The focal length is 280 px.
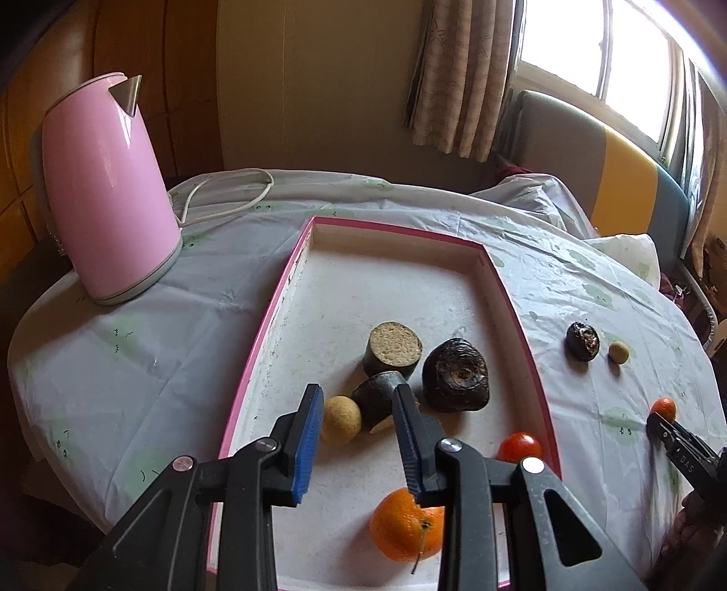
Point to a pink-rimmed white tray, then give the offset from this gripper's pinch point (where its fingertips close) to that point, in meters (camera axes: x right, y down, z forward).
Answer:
(272, 318), offset (-0.059, -0.034, 0.056)

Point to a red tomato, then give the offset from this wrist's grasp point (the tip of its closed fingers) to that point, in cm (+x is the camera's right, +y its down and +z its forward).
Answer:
[519,446], offset (9.7, 4.3, 0.4)

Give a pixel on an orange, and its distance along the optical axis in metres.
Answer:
(406, 524), 0.096 metres

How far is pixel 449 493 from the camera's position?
0.204 feet

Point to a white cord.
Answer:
(226, 213)

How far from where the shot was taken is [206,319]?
213mm

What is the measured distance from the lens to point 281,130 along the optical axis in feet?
3.775

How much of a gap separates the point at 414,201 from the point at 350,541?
0.403m

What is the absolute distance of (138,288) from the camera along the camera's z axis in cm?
22.6

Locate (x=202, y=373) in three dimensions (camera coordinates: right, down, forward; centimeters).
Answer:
(-11.2, 4.1, 17.8)

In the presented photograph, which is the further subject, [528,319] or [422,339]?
[528,319]

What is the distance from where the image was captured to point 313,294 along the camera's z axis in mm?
235

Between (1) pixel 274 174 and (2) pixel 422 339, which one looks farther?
(1) pixel 274 174

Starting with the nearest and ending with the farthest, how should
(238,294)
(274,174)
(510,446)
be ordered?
(510,446)
(238,294)
(274,174)

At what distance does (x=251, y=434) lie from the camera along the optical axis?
14.9 cm

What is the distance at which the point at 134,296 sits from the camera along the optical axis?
229mm

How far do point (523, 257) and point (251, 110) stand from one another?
148.8 cm

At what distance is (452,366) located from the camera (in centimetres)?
16.6

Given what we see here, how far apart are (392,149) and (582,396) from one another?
4.012ft

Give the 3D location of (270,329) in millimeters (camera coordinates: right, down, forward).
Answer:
(-59, 9, 184)

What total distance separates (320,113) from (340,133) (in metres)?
0.147

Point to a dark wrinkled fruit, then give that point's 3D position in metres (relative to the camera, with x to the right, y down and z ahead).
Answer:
[456, 377], at (0.062, 0.037, 0.164)

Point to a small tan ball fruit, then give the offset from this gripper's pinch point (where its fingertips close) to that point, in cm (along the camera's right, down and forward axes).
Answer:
(341, 420), offset (-0.8, 2.0, 1.0)
